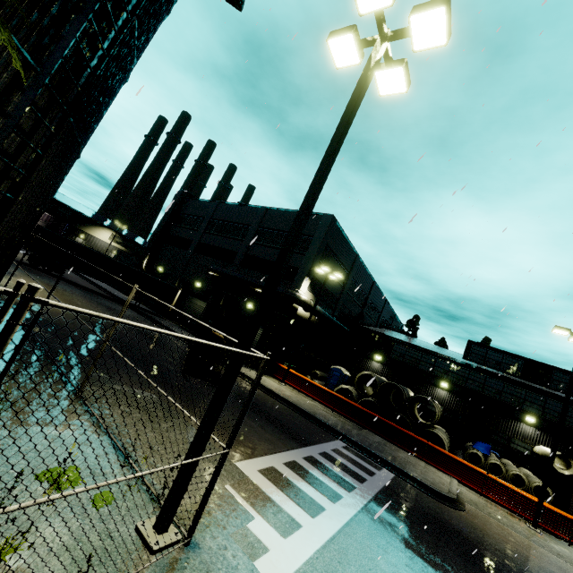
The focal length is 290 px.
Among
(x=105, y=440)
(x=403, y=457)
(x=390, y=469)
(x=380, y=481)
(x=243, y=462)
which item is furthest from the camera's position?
(x=403, y=457)

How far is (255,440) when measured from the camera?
984cm

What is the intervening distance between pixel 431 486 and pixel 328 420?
225 inches

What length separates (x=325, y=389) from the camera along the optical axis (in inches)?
835

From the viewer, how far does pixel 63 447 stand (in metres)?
5.34

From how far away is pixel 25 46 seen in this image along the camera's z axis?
4.79 m

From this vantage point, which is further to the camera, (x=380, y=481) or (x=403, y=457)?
(x=403, y=457)

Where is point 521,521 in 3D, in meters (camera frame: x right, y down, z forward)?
(11.55, 11.55, 14.08)

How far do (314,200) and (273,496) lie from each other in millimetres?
7007

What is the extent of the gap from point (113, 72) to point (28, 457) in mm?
8975

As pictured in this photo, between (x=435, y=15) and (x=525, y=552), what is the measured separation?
16935 millimetres

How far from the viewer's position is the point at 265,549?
17.2ft

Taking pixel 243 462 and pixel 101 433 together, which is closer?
pixel 101 433

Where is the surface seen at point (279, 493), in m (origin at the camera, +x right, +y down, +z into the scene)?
(-0.17, 5.25, 7.26)

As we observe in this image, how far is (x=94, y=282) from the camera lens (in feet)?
112

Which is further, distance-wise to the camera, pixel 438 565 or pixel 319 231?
pixel 319 231

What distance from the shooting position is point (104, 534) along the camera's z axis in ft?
13.2

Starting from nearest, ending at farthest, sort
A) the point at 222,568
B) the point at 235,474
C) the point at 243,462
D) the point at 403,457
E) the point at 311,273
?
the point at 222,568 < the point at 235,474 < the point at 243,462 < the point at 403,457 < the point at 311,273

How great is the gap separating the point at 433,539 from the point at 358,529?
10.3 feet

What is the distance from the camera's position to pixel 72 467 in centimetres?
459

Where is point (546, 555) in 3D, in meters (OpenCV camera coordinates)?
(10.28, 10.63, 11.32)

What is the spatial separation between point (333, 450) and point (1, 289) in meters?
13.4

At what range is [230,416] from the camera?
11.1m
